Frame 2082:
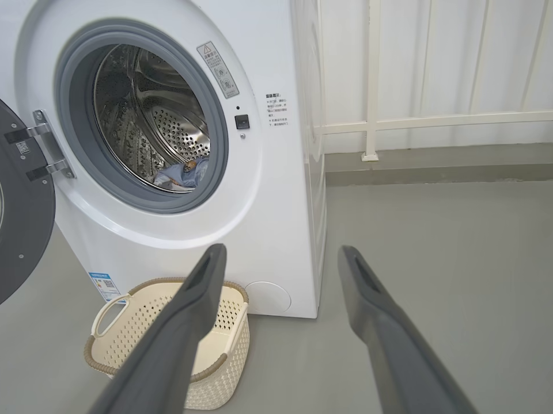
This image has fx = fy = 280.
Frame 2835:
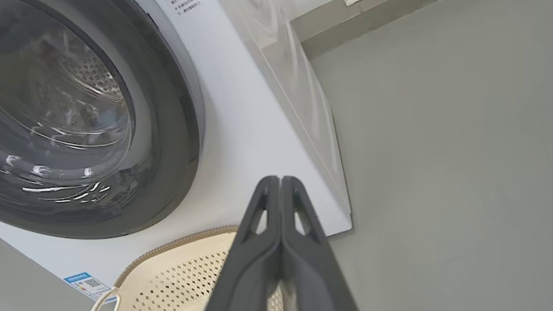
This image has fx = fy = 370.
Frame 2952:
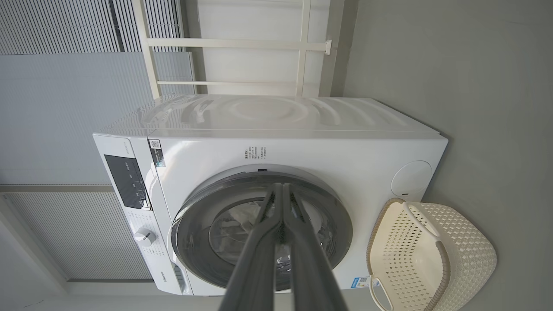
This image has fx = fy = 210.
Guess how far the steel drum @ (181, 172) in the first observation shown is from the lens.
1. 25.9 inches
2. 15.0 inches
1
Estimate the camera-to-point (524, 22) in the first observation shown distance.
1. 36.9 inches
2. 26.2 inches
1
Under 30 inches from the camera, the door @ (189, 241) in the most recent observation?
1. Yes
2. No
1
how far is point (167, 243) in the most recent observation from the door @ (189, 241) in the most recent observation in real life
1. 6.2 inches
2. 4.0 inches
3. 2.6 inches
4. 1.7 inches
2
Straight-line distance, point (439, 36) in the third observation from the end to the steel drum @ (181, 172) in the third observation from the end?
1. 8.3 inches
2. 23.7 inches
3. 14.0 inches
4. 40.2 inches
4
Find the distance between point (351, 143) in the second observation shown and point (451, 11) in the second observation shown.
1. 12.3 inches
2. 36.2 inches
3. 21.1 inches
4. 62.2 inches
3
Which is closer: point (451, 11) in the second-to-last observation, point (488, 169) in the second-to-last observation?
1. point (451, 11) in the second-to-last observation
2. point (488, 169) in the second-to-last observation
2
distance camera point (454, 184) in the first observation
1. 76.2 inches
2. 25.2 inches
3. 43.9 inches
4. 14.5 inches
3
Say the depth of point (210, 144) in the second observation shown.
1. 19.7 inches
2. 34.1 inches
1
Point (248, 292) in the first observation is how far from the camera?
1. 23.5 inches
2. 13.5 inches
1
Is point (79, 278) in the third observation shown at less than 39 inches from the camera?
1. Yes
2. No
2
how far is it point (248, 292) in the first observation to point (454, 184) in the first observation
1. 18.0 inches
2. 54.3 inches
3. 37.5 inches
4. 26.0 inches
3
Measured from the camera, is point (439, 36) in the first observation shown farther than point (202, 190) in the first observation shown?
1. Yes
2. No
1
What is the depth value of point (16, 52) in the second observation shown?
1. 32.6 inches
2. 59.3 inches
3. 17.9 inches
3
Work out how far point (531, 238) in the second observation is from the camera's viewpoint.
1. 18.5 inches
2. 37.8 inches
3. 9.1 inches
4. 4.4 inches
1
